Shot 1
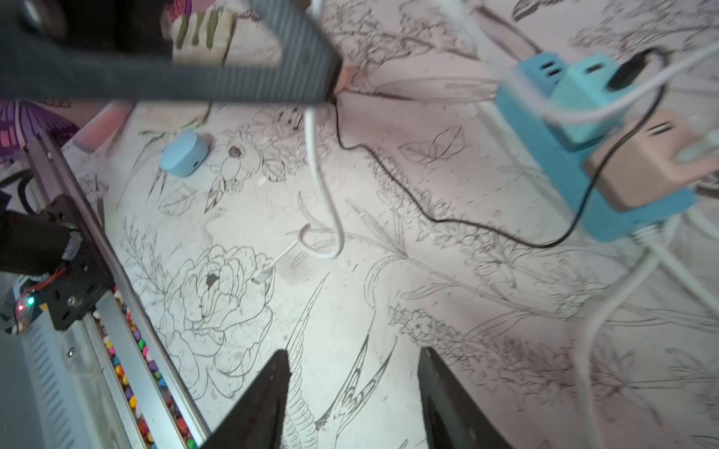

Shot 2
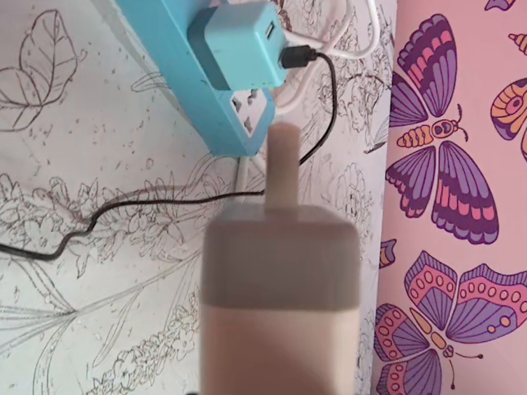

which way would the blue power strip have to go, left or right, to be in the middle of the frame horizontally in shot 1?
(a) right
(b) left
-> b
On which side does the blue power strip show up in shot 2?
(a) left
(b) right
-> a
